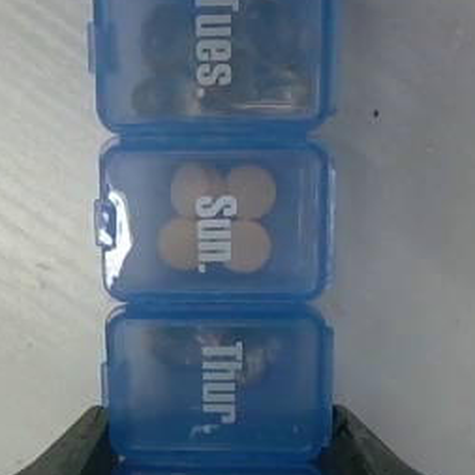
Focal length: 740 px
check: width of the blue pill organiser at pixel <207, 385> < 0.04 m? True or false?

true

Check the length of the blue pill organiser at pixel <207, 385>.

0.039 m

